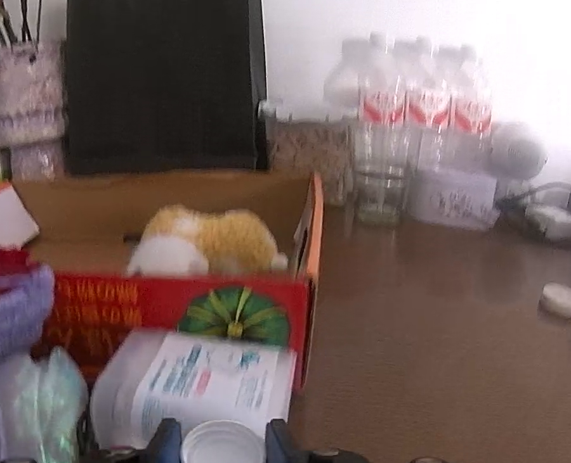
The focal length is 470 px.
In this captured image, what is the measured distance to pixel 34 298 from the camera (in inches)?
7.88

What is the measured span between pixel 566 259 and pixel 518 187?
16.1 cm

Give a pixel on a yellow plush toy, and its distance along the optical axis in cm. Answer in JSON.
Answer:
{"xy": [209, 242], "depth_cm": 34.1}

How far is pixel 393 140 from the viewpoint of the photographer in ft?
1.932

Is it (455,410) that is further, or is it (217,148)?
(217,148)

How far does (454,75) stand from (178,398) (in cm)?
58.1

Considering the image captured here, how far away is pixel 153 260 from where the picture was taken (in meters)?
0.303

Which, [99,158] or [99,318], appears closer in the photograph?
[99,318]

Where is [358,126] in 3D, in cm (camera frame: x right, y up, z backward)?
(9.1, 13.3, -57.6)

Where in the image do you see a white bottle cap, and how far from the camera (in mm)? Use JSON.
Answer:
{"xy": [223, 456], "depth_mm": 119}

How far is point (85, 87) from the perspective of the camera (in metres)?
0.570

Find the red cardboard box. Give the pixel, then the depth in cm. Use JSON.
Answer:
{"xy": [94, 306], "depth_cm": 23.6}

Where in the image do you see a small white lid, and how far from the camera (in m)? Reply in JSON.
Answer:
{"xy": [561, 299], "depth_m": 0.359}

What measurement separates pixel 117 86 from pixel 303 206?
0.310m

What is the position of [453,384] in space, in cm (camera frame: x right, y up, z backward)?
(10.5, -8.9, -26.5)

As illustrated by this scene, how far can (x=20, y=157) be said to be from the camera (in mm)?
608

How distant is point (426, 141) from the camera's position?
59.7 cm

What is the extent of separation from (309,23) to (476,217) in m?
0.343

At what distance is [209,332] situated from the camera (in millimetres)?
236

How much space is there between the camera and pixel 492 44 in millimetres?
598

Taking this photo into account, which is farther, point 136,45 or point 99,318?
point 136,45
